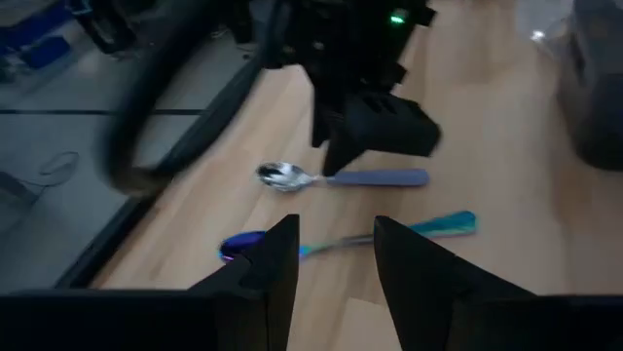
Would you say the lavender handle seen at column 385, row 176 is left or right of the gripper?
Right
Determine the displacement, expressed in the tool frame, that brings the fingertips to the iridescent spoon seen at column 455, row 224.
Right: 0.099 metres, down: 0.062 metres, forward: 0.121 metres
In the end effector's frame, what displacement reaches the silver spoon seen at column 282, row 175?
Left: 0.041 metres, down: 0.050 metres, forward: 0.199 metres
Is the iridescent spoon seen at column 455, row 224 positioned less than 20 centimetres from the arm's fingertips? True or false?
True
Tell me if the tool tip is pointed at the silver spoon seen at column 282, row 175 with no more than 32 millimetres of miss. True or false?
False
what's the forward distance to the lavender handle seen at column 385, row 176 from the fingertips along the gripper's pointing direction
0.178 metres
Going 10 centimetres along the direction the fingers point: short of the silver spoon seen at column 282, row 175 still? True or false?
True
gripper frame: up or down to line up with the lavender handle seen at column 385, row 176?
Down
